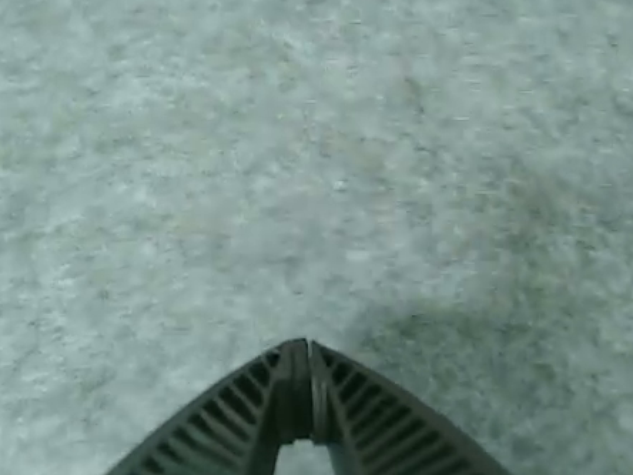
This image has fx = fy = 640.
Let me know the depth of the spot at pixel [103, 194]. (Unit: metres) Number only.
0.210
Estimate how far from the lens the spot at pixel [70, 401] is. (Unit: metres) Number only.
0.185
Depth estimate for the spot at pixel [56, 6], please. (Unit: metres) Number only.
0.242
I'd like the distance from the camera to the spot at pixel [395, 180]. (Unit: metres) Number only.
0.203
